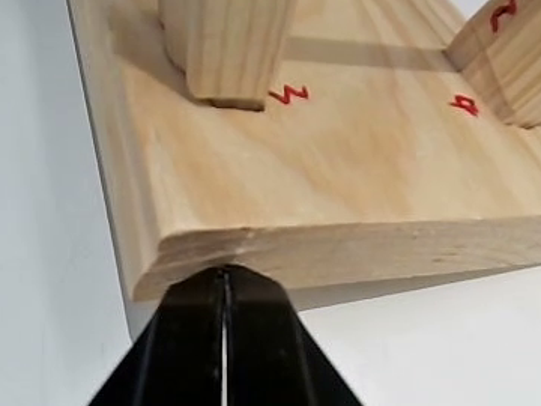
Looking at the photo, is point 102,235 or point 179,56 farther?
point 102,235

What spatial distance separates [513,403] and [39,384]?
0.416ft

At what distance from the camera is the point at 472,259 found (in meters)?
0.136

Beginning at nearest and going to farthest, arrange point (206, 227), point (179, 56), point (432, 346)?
point (206, 227), point (179, 56), point (432, 346)

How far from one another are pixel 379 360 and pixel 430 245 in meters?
0.035

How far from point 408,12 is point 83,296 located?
0.156m

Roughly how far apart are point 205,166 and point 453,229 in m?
0.064

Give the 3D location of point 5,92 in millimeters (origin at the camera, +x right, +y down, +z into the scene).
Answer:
(-103, -43, 173)

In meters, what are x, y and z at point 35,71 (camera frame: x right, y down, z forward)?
(-0.095, -0.053, 0.182)

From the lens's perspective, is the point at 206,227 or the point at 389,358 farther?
the point at 389,358

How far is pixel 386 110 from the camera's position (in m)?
0.136

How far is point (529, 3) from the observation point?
144 mm

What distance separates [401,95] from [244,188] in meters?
0.072

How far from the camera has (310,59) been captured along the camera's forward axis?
14.1cm

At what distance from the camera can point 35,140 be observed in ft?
0.525

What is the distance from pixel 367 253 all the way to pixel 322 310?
0.030 meters

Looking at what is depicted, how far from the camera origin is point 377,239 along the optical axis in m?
0.108

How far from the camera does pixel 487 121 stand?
15.3 cm

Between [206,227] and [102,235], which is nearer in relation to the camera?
[206,227]

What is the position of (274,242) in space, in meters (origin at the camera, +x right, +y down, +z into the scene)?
(0.001, 0.008, 0.095)

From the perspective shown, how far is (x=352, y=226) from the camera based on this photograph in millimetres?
100

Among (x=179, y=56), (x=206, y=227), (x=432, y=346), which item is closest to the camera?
(x=206, y=227)

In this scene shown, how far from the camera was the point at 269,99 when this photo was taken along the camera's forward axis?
0.120m
